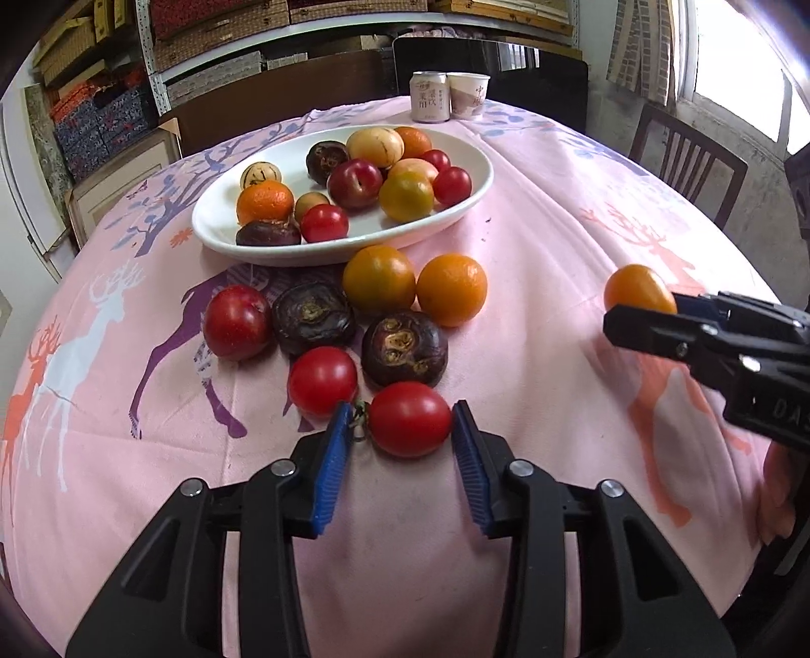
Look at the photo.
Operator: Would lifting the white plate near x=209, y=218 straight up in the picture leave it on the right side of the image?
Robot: no
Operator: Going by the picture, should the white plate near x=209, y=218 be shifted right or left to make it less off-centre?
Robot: right
